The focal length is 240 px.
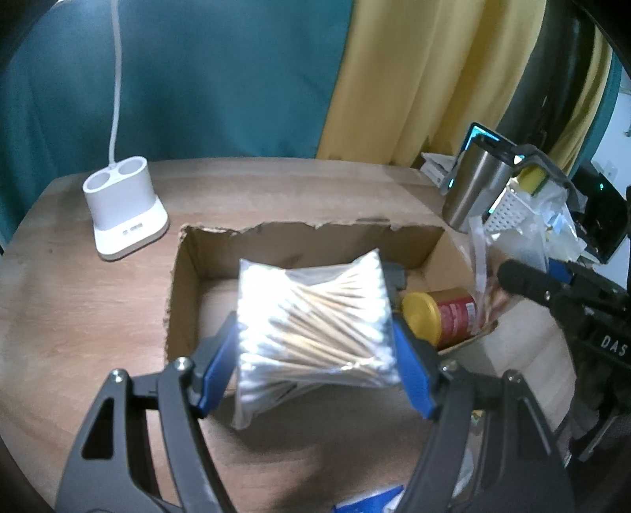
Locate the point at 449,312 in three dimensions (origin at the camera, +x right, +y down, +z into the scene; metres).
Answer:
(0.110, 0.046, 0.171)

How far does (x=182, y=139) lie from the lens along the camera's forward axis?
0.34 m

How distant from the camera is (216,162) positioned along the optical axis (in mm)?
378

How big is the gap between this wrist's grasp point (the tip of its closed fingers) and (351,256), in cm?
11.1

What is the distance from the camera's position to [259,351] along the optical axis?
0.284ft

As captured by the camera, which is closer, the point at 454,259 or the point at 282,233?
the point at 282,233

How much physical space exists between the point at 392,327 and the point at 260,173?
1.123ft

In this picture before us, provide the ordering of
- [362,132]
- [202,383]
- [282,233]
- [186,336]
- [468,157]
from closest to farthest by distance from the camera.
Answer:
1. [202,383]
2. [186,336]
3. [282,233]
4. [468,157]
5. [362,132]

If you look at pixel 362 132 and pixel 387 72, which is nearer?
pixel 387 72

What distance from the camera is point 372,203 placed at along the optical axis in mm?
368

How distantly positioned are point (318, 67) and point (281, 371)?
398 millimetres

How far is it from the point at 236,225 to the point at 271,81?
0.772 ft

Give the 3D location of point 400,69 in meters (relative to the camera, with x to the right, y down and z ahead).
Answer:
(0.144, -0.310, 0.296)

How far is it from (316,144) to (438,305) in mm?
363

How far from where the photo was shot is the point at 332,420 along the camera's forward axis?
6.11 inches

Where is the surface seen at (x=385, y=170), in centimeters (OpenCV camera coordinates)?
(15.0, -17.8, 46.7)

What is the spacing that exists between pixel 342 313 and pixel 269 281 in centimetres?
3.6

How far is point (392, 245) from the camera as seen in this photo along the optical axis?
0.23 meters

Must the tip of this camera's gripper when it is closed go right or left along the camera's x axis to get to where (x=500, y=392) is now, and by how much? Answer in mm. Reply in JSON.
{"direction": "right", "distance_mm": 67}

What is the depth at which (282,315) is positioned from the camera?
3.80 inches

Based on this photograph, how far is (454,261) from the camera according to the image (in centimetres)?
22.1

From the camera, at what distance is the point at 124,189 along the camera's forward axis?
20.5cm

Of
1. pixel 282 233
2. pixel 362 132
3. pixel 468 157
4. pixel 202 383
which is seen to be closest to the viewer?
pixel 202 383

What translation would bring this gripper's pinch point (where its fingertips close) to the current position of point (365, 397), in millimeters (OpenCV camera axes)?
(43, 82, 41)

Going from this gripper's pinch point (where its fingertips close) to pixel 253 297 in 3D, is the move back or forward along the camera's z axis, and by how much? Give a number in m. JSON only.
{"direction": "back", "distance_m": 0.029}

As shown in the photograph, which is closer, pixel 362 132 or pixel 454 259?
pixel 454 259

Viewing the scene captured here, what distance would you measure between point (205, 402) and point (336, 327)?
61 mm
